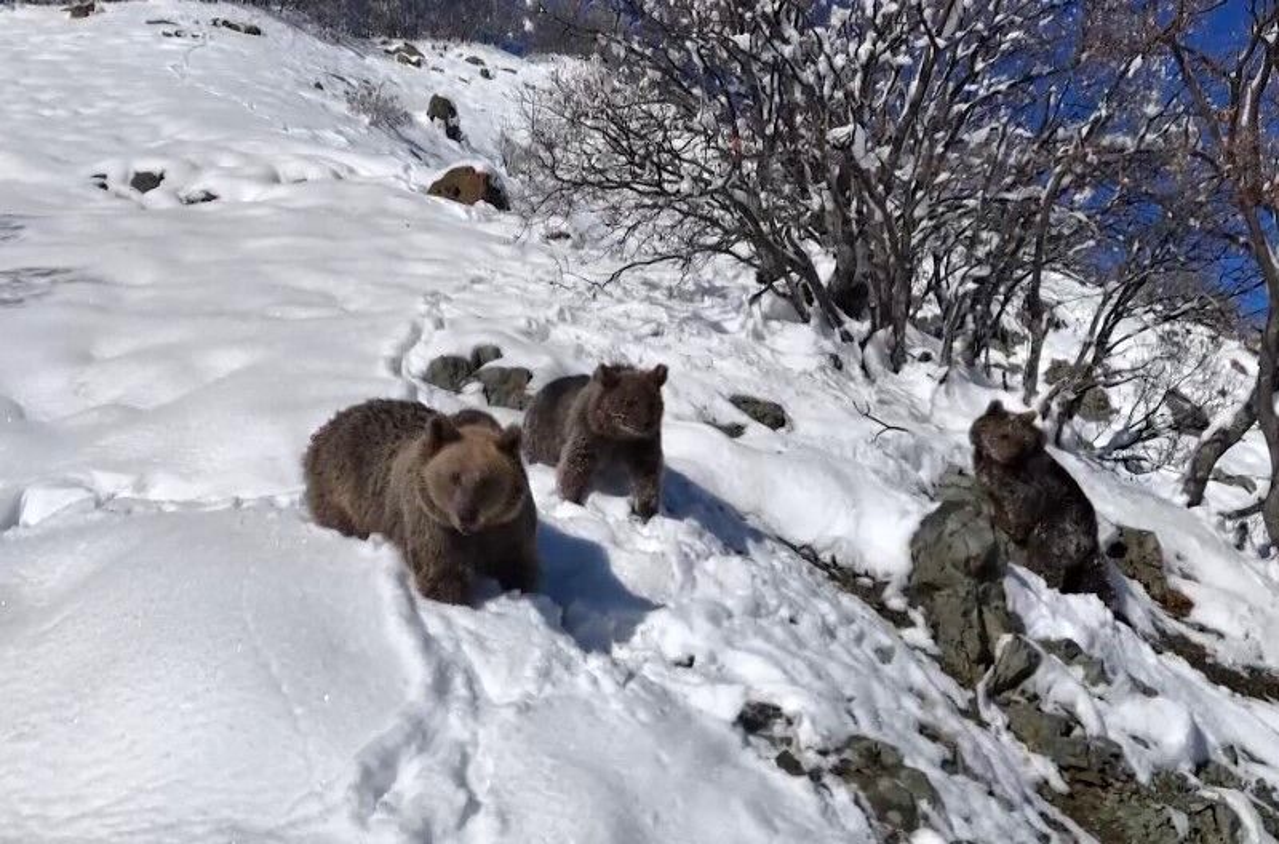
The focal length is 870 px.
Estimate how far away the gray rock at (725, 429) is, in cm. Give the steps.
Edges: (705, 423), (746, 425)
Real size: about 37.1 cm
Size in pixels = sqrt((746 - 705)^2 + (425 - 423)^2) = 41 px
Distance = focal length * real size / size in pixels = 870 * 37.1 / 41 = 787.2 cm
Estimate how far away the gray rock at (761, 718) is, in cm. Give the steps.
Edges: (734, 721), (790, 720)
Real size: about 27.4 cm
Size in pixels = sqrt((790 - 734)^2 + (721 - 720)^2) = 56 px
Distance = focal length * real size / size in pixels = 870 * 27.4 / 56 = 425.7 cm
